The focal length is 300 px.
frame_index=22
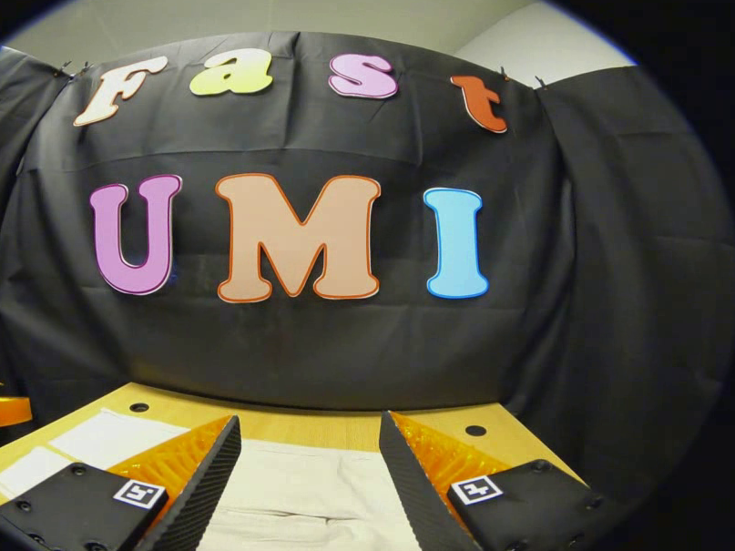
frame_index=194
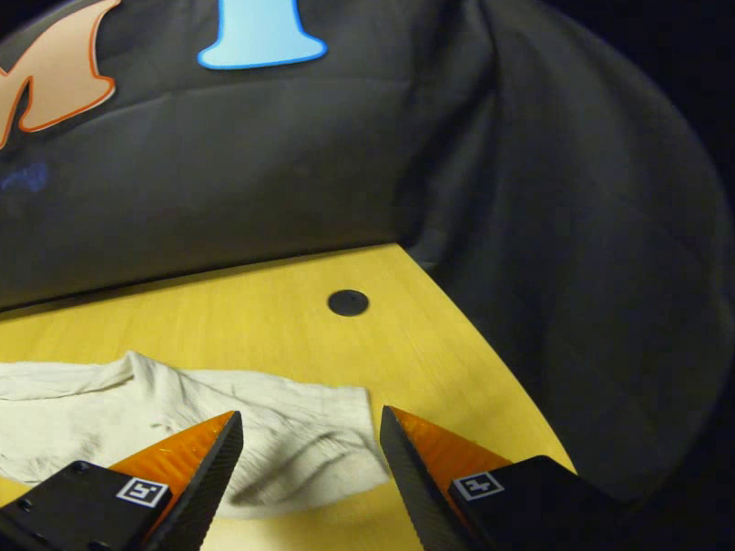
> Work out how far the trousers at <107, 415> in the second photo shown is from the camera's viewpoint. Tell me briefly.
Approximately 16.4cm.
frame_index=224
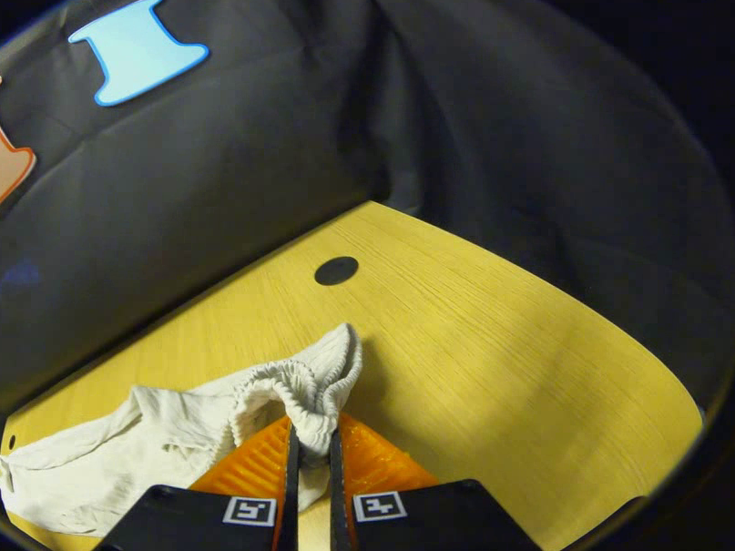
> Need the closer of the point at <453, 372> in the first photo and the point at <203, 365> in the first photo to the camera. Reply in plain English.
The point at <203, 365> in the first photo, by the look of it.
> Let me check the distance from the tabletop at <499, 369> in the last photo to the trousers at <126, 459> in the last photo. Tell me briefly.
About 34.4cm apart.
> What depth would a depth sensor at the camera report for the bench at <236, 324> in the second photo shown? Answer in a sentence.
It's roughly 32.4cm from the lens.
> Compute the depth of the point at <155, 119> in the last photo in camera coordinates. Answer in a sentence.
The depth is 24.7cm.
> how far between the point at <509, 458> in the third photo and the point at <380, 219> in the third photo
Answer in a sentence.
They're about 36.3cm apart.
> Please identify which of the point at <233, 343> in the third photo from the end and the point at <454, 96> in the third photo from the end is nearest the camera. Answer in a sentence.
It looks like the point at <233, 343> in the third photo from the end is nearer.
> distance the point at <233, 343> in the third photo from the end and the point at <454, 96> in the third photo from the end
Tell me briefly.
Best guess: 97.1cm.
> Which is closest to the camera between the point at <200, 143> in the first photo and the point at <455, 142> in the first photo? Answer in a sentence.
It looks like the point at <200, 143> in the first photo is nearer.
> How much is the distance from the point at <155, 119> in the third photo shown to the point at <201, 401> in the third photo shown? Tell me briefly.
About 38.1cm, straight-line.
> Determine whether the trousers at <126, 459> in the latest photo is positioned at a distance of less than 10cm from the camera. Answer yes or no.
No
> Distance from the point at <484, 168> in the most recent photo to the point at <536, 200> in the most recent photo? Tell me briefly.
11.5cm
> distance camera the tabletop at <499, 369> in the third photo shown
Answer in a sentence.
Its depth is about 18.5cm.
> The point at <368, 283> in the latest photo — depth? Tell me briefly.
Approximately 30.2cm.
